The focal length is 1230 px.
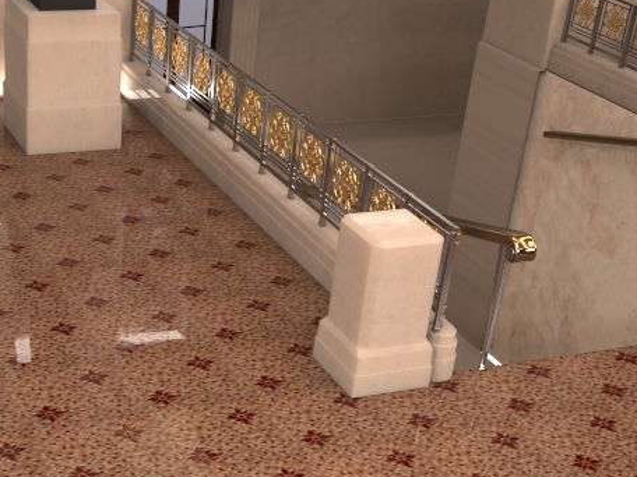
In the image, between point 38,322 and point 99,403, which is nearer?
point 99,403

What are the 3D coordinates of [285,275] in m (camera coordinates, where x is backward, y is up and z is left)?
(-7.36, -0.22, 0.19)

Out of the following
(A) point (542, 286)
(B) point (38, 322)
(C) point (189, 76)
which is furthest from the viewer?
(A) point (542, 286)

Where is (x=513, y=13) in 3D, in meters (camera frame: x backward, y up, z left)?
(-12.57, 2.11, -1.84)

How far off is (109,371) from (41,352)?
0.40 metres

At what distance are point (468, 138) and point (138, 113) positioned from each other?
4.49 m

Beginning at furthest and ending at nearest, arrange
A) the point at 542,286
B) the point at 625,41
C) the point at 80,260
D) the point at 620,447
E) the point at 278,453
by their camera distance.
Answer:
1. the point at 542,286
2. the point at 625,41
3. the point at 80,260
4. the point at 620,447
5. the point at 278,453

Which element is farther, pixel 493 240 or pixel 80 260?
pixel 80 260

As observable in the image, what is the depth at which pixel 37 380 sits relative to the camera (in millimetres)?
5917

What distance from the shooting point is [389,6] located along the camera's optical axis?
64.9ft

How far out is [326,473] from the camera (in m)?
5.45

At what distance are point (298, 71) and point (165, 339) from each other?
1340 centimetres

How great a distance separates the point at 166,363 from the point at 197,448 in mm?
805

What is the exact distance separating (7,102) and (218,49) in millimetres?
9581

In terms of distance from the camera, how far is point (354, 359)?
6067mm

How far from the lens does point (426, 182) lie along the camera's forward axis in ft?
59.1

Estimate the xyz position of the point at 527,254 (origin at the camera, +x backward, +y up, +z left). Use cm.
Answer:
(-613, -9, -100)

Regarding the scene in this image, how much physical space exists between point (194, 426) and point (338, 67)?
47.7 feet

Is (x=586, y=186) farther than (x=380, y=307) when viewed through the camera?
Yes

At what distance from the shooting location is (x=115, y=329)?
6492 millimetres

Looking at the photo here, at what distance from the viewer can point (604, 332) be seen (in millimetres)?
11631

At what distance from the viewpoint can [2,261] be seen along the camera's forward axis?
712 centimetres

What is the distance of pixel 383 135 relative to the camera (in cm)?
1973
